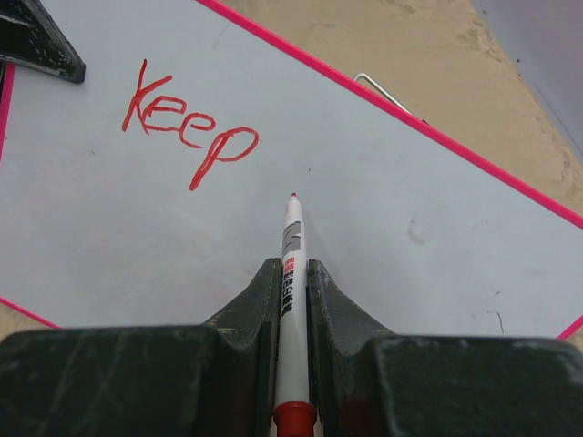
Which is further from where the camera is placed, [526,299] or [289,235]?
[526,299]

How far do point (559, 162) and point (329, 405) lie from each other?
22.00 inches

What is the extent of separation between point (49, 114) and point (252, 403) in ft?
0.865

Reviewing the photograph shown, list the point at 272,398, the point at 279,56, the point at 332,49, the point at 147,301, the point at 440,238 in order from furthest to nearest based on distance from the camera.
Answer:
the point at 332,49, the point at 147,301, the point at 440,238, the point at 279,56, the point at 272,398

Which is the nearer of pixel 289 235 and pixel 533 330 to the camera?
pixel 289 235

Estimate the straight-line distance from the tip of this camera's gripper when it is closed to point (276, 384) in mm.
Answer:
64

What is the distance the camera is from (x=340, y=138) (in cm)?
22.6

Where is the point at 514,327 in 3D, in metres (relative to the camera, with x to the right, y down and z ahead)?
(0.148, 0.071, 0.244)

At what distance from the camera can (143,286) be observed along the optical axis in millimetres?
281

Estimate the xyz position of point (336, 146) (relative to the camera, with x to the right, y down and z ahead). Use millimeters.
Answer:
(24, -50, 228)

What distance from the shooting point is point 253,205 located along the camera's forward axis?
0.248 meters

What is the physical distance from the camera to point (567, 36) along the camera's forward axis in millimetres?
467

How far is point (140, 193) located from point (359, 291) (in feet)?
0.562

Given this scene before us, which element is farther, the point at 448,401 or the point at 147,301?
the point at 147,301

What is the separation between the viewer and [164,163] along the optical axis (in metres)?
0.246

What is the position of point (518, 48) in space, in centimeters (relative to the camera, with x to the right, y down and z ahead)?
(32.6, -26.1, 52.5)

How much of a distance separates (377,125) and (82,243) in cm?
23.5

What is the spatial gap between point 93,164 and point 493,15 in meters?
0.590

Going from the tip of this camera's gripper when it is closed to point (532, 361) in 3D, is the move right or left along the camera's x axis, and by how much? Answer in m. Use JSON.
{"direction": "right", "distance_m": 0.023}

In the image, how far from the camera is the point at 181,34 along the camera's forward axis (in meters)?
0.216

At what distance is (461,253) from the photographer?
0.237m

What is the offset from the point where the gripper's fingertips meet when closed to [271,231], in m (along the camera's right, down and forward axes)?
(-0.018, -0.013, 0.103)

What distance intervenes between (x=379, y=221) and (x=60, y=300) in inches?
10.53

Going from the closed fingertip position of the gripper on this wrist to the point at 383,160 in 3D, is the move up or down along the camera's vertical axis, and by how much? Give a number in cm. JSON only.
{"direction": "up", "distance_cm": 5.8}

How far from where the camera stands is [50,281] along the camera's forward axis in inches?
11.41

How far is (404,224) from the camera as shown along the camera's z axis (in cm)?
23.8

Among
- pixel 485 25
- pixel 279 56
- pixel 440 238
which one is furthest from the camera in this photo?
pixel 485 25
